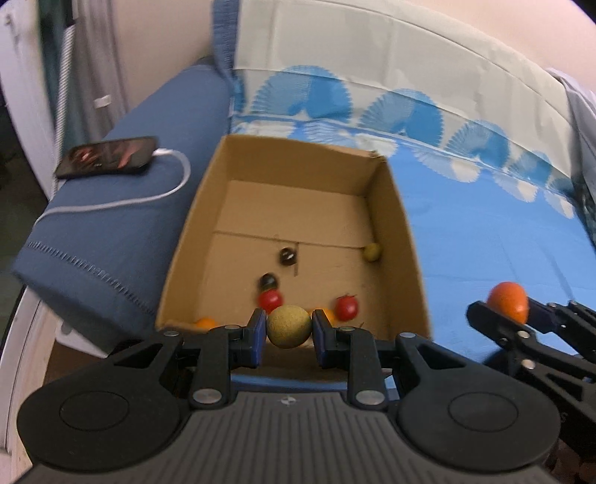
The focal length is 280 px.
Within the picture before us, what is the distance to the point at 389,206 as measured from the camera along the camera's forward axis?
0.415 m

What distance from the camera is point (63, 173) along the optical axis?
0.916 feet

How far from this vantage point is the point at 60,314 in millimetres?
254

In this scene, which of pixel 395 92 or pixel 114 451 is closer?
pixel 114 451

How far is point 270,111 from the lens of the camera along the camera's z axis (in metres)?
0.687

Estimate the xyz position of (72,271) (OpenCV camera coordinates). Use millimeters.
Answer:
(-225, 23, 220)

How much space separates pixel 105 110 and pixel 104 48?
25.6 centimetres

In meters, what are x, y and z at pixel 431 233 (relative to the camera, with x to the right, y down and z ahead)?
(0.293, -0.032, 0.525)

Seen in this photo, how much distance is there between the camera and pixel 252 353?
9.7 cm

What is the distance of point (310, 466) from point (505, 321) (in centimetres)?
15.6

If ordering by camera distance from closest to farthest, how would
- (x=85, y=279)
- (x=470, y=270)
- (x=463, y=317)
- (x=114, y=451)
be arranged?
(x=114, y=451) → (x=85, y=279) → (x=463, y=317) → (x=470, y=270)

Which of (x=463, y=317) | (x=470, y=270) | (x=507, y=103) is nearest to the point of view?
(x=463, y=317)

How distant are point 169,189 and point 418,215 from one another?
0.488 m

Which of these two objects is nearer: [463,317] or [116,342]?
[116,342]

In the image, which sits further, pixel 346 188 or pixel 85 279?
pixel 346 188

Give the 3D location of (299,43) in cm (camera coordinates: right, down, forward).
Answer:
(2.3, -52.0, 56.2)

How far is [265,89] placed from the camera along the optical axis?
2.105 feet

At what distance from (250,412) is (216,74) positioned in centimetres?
75.5

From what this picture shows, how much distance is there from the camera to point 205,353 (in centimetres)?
8.1

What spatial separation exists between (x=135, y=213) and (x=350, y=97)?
2.021ft

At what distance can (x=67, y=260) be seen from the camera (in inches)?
8.75

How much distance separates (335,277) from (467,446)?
1.226 feet

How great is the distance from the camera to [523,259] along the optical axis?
50.3 cm
